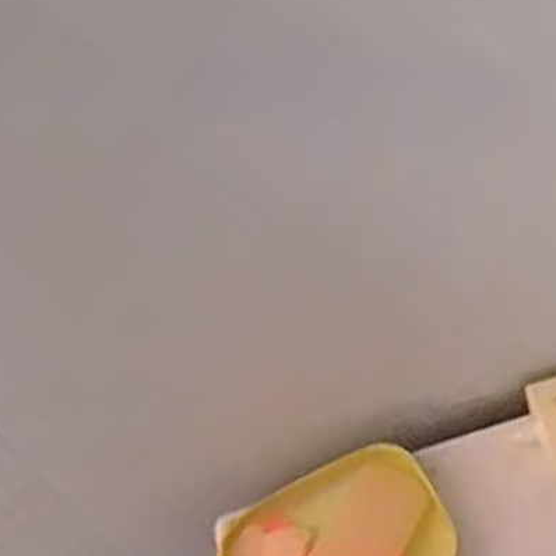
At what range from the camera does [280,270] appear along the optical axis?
0.440 m

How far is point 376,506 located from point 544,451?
4.33 inches

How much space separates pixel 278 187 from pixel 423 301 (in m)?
0.149

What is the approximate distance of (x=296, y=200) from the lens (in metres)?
0.414

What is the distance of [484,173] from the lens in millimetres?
480

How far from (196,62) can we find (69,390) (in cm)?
25.8

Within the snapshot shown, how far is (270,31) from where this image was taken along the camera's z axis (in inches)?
13.11

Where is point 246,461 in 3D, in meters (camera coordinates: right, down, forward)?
(-0.018, 0.113, 0.588)

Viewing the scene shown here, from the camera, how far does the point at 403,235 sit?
47.5 cm

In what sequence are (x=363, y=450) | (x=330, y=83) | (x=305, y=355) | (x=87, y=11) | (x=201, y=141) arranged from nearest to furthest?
(x=87, y=11), (x=201, y=141), (x=330, y=83), (x=305, y=355), (x=363, y=450)

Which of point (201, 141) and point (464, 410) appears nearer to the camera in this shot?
point (201, 141)

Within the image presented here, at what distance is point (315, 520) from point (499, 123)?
0.870 feet

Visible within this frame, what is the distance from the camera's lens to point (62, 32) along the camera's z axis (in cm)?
23.9

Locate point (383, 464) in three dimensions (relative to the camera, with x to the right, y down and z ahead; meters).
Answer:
(0.066, 0.115, 0.575)

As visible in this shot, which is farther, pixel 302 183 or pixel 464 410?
pixel 464 410

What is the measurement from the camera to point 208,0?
0.956 ft

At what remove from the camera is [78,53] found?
0.254 meters

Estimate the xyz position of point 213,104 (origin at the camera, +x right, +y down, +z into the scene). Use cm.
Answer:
(-2.1, -6.0, 33.2)

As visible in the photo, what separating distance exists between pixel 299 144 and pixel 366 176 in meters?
0.056

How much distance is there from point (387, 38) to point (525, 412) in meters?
0.292

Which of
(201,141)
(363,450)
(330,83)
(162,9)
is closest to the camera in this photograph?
(162,9)

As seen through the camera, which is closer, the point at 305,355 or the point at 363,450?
the point at 305,355

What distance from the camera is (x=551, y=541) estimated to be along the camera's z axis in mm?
553
